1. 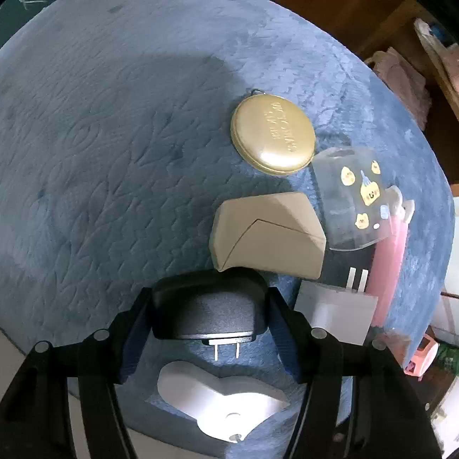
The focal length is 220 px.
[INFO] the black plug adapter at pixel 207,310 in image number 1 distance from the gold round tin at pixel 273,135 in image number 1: 9.9 cm.
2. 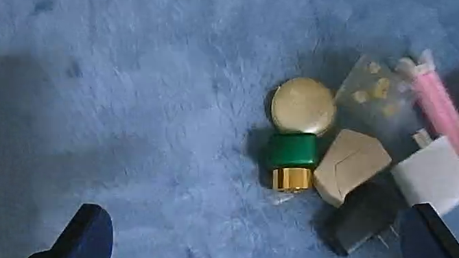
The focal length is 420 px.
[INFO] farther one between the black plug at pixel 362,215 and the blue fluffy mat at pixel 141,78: The blue fluffy mat.
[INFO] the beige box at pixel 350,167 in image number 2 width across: 4.0 cm.
